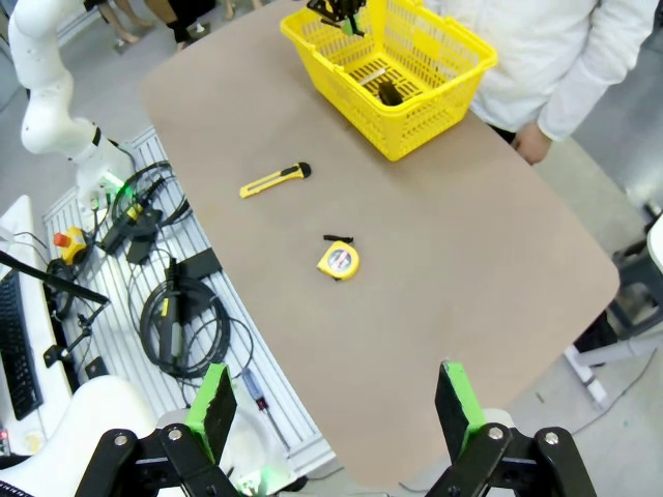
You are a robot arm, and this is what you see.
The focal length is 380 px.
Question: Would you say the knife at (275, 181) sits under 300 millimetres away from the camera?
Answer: No

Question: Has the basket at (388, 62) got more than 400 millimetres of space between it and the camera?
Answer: Yes

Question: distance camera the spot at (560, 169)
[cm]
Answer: Approximately 166.6 centimetres

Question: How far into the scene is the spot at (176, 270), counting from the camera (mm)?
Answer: Approximately 818 millimetres

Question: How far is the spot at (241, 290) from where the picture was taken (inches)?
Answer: Approximately 25.5 inches

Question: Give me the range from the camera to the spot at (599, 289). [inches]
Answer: Approximately 21.8 inches

